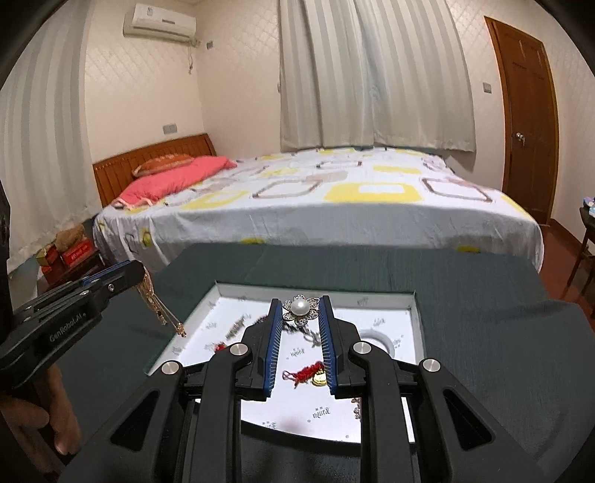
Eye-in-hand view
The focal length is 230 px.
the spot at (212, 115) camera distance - 190.7cm
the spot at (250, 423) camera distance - 16.1cm
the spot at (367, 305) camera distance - 31.4cm
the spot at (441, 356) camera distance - 21.9cm
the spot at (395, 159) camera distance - 111.0cm
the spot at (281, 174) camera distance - 101.8cm
